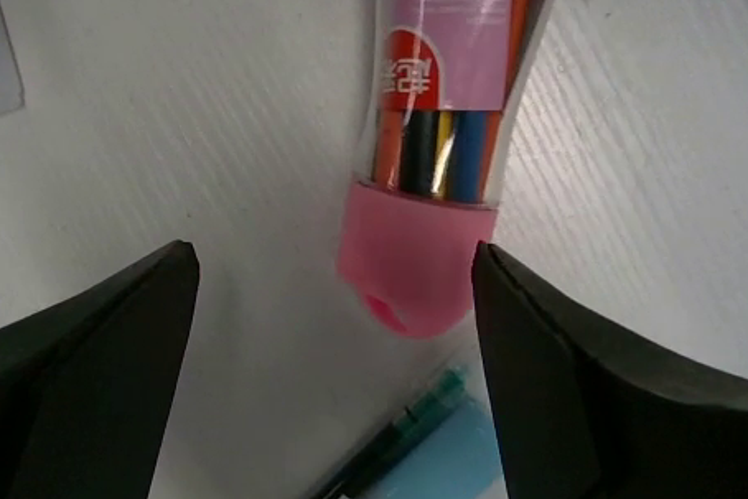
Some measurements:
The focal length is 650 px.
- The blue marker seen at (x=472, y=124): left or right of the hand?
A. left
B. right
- B
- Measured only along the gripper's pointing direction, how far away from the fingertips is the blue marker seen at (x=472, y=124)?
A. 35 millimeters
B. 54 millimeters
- A
